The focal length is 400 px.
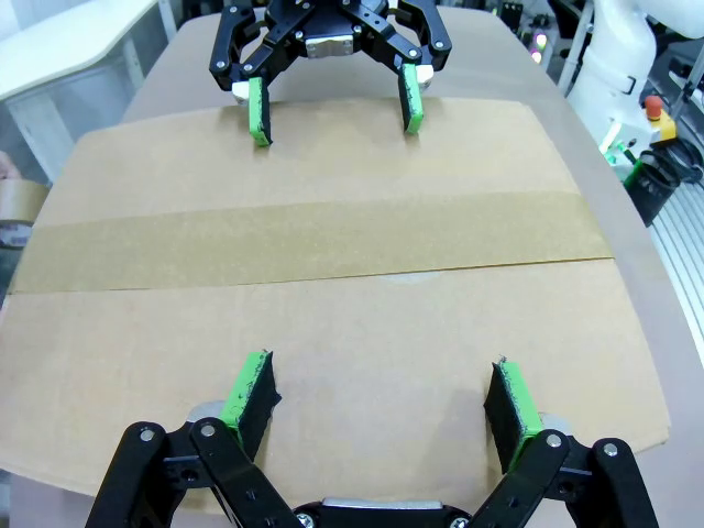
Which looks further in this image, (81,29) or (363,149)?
(81,29)

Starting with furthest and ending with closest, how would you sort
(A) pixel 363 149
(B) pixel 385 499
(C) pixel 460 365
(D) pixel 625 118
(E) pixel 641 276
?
(D) pixel 625 118
(E) pixel 641 276
(A) pixel 363 149
(C) pixel 460 365
(B) pixel 385 499

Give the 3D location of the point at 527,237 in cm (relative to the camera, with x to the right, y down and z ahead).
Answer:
(8.6, -1.6, 18.4)

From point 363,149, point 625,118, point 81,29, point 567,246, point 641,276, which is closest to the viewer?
point 567,246

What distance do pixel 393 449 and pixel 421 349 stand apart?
4.1 centimetres

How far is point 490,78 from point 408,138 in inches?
13.16

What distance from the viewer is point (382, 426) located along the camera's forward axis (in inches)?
5.36

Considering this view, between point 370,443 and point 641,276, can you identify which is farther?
point 641,276

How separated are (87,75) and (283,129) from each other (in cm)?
92.2

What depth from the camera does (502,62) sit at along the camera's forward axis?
1.641 feet

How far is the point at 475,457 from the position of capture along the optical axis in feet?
0.42

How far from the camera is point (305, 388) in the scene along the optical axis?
0.475ft

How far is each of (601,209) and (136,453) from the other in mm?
418

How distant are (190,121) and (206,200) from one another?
85 millimetres

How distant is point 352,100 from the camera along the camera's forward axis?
255mm

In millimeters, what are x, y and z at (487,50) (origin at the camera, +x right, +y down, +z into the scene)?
(205, -333, 518)

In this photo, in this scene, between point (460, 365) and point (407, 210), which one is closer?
point (460, 365)

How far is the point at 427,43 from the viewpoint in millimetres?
220

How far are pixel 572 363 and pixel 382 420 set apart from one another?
8.3 cm

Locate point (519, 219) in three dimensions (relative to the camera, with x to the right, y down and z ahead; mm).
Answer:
(85, -26, 190)

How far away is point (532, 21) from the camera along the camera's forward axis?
59.49 inches

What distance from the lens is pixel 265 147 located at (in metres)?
0.23

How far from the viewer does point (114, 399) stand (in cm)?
13.9
